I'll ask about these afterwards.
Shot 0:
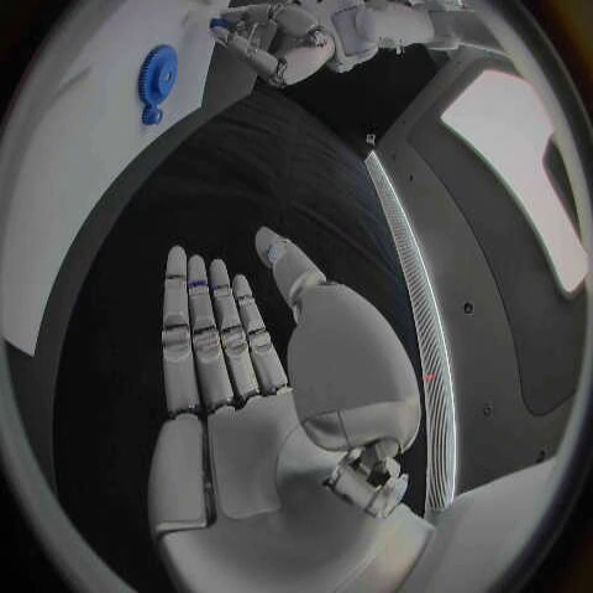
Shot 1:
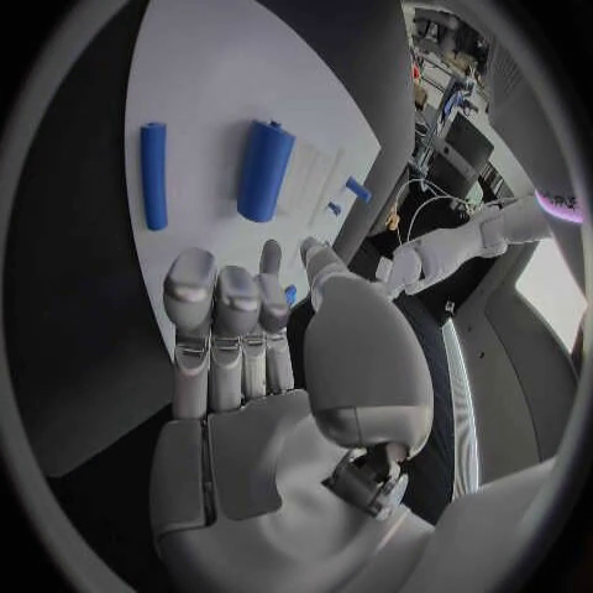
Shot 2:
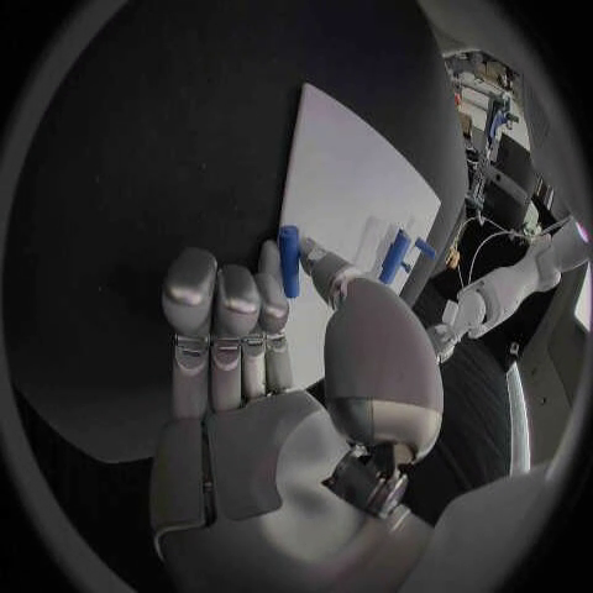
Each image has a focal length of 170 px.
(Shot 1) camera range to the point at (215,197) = 0.4 ft
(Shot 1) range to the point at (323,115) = 0.4 ft
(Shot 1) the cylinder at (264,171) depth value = 0.3 ft
